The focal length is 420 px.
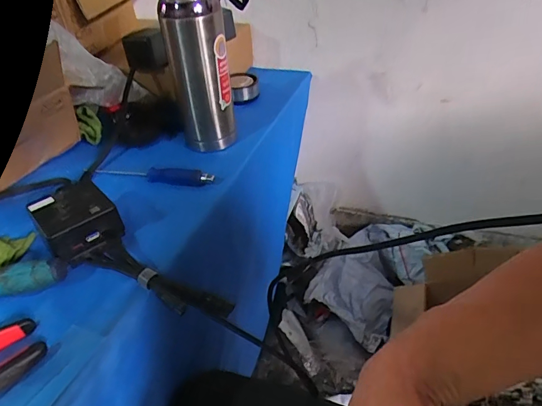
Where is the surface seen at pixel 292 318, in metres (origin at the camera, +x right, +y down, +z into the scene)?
(0.051, 0.267, 0.971)

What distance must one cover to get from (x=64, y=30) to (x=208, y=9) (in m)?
0.267

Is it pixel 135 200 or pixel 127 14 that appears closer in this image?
pixel 135 200

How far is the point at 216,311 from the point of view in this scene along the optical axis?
0.399m

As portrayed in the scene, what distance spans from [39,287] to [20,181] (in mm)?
243

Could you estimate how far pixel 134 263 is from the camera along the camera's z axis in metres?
0.424

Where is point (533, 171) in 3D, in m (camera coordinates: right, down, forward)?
(0.513, -0.061, 0.825)

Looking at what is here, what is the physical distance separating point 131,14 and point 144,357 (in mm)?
677

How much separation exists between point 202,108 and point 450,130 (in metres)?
0.510

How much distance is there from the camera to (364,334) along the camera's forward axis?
3.054 ft

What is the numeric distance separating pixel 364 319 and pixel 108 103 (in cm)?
68.1

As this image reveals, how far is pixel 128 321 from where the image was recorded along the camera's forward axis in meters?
0.386

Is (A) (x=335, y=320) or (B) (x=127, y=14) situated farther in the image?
(A) (x=335, y=320)

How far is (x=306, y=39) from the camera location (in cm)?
83.1

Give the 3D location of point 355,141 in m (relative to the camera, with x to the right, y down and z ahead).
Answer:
(0.175, -0.128, 0.876)

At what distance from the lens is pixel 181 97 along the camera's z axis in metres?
0.585

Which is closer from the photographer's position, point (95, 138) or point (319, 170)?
point (95, 138)

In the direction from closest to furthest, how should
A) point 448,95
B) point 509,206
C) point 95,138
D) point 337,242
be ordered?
point 95,138, point 448,95, point 509,206, point 337,242

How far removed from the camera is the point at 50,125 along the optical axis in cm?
59.9

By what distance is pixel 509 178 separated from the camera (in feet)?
2.788

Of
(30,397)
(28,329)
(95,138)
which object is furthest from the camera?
(95,138)

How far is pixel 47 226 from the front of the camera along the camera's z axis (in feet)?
1.405

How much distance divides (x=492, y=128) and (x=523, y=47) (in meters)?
0.149
